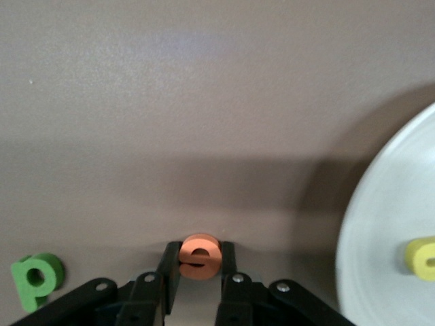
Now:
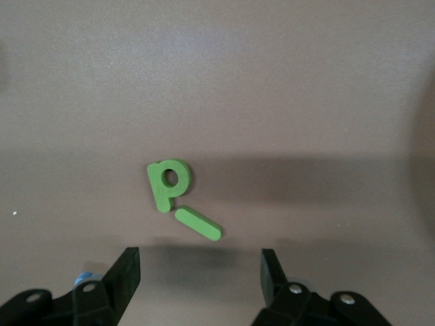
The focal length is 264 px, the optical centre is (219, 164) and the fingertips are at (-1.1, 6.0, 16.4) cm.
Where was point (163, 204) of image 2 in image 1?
[29, 303]
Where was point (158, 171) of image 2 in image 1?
[23, 270]
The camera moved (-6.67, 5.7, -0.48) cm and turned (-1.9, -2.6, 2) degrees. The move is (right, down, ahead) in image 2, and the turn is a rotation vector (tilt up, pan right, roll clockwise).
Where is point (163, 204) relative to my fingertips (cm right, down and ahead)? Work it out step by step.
Match in image 1: (29, 303)
Lens distortion: small
With the camera's turn undone = (29, 303) rotated by (1.9, 2.6, -2) degrees = (54, 294)
Disparity in x = 54 − 163 = -109 px
Pixels from centre = 54 − 219 = -165 px
Depth = (focal length × move right − pixels from centre × move ahead) / disparity = (264 × (-6.67) − (-165) × (-0.48)) / (-109) = (-1760.88 − 79.2) / (-109) = -1840.08 / (-109) = 16.9 cm
Right of the camera = (x − centre x) × depth / focal length = (163 − 219) × 16.9 / 264 = -3.6 cm
Down from the camera = (y − centre y) × depth / focal length = (204 − 164) × 16.9 / 264 = 2.6 cm
Offset = (right, down, depth) − fingertips = (-3.6, 2.6, 16.9) − (-1.1, 6.0, 16.4) = (-2.5, -3.4, 0.5) cm
Between the fingers? no
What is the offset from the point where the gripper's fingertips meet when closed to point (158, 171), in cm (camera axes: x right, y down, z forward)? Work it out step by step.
Match in image 1: (23, 270)
Lens distortion: small
With the camera's turn undone = (23, 270) rotated by (1.9, 2.6, -2) degrees = (47, 263)
Disparity in x = 47 − 158 = -111 px
Pixels from centre = 47 − 219 = -172 px
Depth = (focal length × move right − pixels from centre × move ahead) / disparity = (264 × (-6.67) − (-172) × (-0.48)) / (-111) = (-1760.88 − 82.56) / (-111) = -1843.44 / (-111) = 16.6 cm
Right of the camera = (x − centre x) × depth / focal length = (158 − 219) × 16.6 / 264 = -3.8 cm
Down from the camera = (y − centre y) × depth / focal length = (171 − 164) × 16.6 / 264 = 0.4 cm
Offset = (right, down, depth) − fingertips = (-3.8, 0.4, 16.6) − (-1.1, 6.0, 16.4) = (-2.7, -5.6, 0.2) cm
Between the fingers? no
